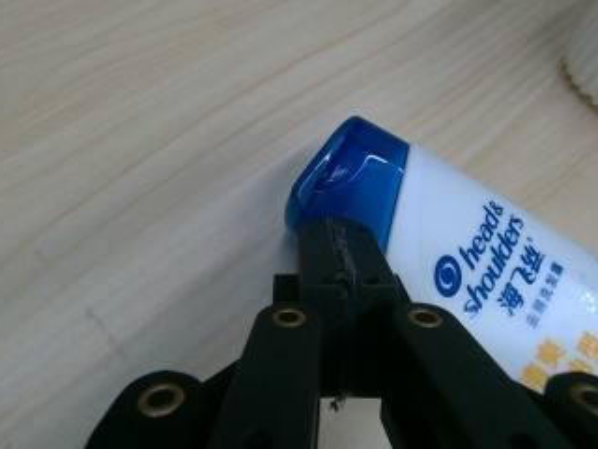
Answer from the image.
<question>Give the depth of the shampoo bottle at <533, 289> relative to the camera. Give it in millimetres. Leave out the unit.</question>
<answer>118</answer>
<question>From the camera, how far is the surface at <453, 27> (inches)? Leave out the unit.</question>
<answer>7.7</answer>
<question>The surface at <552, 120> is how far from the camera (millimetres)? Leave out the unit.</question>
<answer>179</answer>
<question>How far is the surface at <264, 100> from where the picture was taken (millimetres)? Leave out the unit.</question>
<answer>162</answer>
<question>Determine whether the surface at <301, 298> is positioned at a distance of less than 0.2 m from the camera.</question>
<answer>yes</answer>
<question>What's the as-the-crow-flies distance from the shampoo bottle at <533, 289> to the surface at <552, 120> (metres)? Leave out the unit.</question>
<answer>0.099</answer>
